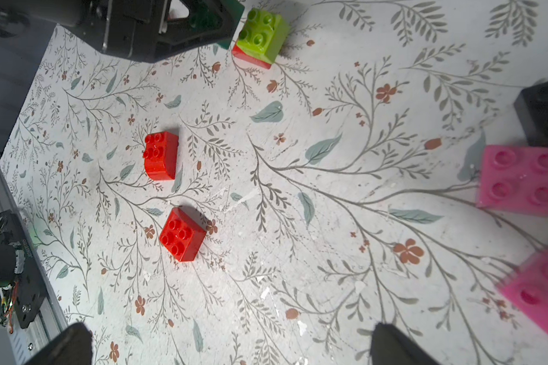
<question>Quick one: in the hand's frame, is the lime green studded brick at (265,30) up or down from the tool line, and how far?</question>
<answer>8.1 cm up</answer>
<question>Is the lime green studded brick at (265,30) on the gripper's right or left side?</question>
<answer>Right</answer>
